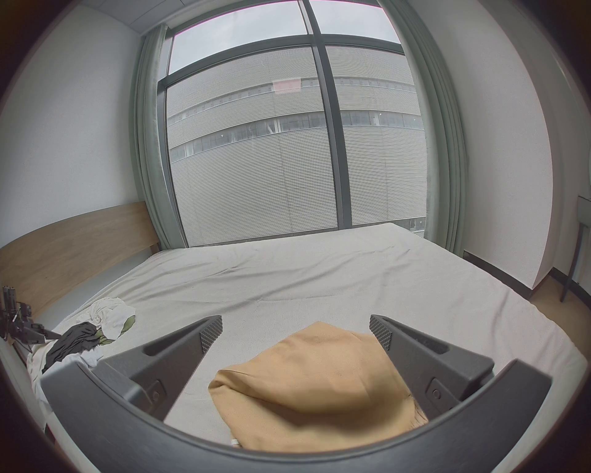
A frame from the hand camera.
Operator: Give me the range from the camera to the point at (239, 177). Report lengths in centimeters.
Robot: ~113.6 cm
Operator: How far does the point at (201, 211) lie from the point of view of this shot in centimeters?
Robot: ~120.6 cm
Operator: how far away is the point at (335, 302) from the camera in this shot
Report lengths in centimeters.
Robot: ~42.3 cm
Operator: Can you tell if the point at (216, 235) is closer to the camera than the point at (227, 304)?
Robot: no
Operator: Guess how far the point at (392, 279) is from the lens. Report lengths in centimeters.
Robot: ~46.5 cm
Operator: The point at (272, 268) is how far from the camera in centimeters?
Robot: ~67.5 cm
Operator: Please estimate how far the point at (239, 177) lies from the point at (392, 279). Report lengths in centimeters.
Robot: ~116.5 cm
